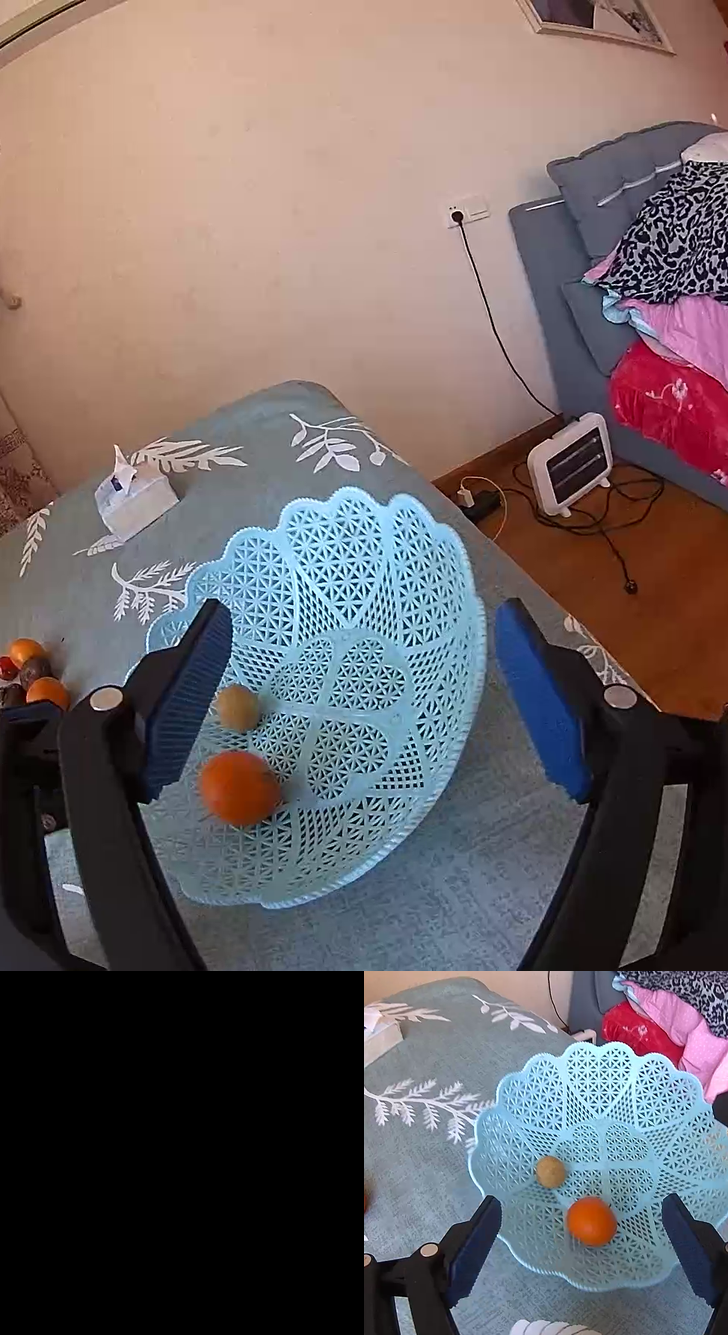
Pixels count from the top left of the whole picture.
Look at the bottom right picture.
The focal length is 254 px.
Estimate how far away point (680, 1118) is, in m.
0.244
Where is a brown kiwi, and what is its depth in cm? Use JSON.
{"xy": [550, 1172], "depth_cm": 21.3}
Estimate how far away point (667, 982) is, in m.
1.167
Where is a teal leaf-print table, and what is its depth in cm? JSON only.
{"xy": [428, 1147], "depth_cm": 22.9}
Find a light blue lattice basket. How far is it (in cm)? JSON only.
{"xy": [625, 1090], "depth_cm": 26.9}
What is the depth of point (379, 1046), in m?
0.295
